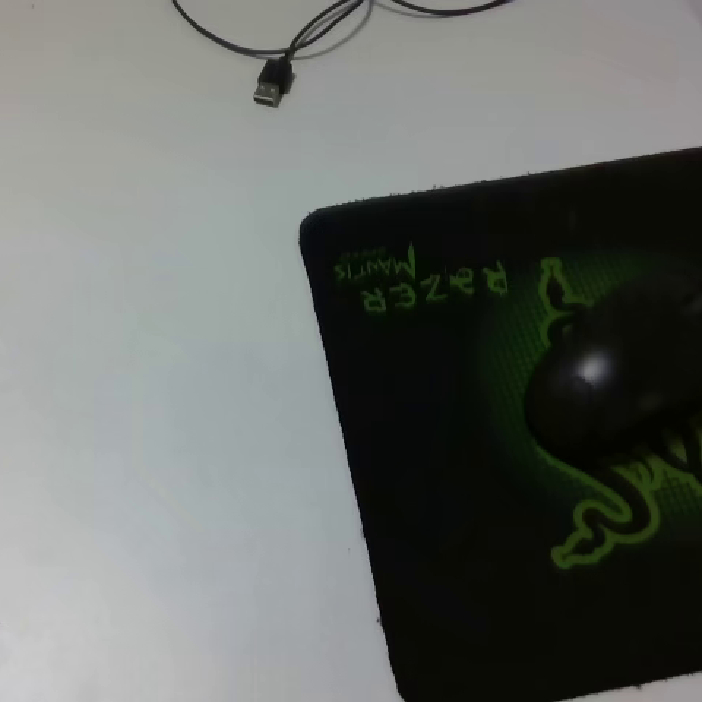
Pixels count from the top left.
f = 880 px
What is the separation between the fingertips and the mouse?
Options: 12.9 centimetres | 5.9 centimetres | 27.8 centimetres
27.8 centimetres
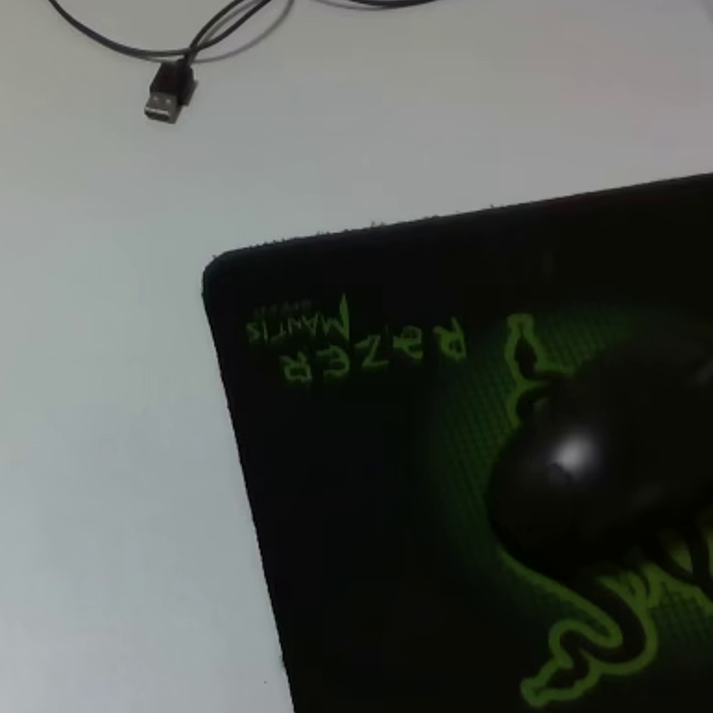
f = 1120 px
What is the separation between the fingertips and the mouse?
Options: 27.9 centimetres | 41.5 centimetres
27.9 centimetres
